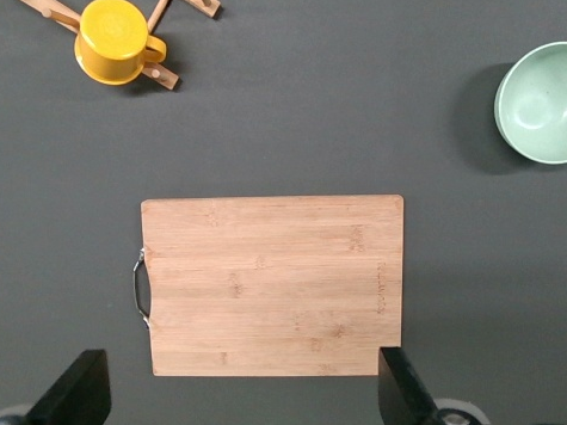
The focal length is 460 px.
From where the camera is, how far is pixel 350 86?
567 millimetres

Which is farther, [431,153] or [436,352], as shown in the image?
[436,352]

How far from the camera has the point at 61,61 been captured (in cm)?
56.6

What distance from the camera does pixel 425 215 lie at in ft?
1.940

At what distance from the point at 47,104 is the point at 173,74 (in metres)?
0.171

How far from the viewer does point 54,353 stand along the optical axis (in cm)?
62.9

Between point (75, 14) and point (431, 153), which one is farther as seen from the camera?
point (431, 153)

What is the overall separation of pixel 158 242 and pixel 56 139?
0.185 meters

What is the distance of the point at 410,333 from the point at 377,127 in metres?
0.274

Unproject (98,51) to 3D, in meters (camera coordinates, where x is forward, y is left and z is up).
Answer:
(0.455, 0.186, 0.161)

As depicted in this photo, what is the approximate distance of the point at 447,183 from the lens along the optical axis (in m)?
0.585

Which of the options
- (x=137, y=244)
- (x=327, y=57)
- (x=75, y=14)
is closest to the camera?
(x=75, y=14)

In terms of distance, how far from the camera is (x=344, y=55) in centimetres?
56.1

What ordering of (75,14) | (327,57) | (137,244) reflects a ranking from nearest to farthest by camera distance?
1. (75,14)
2. (327,57)
3. (137,244)

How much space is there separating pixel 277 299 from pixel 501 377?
321mm

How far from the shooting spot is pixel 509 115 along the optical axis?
0.563m

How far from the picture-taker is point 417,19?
0.554 m

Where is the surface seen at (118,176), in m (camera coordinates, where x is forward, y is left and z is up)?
(0.588, 0.211, 0.047)

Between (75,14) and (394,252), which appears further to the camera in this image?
(394,252)

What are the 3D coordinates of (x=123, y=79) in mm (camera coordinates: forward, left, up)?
(517, 181, 151)

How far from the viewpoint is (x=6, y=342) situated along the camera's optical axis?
627mm

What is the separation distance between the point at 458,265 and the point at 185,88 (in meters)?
0.414

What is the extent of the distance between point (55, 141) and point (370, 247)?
0.424 metres
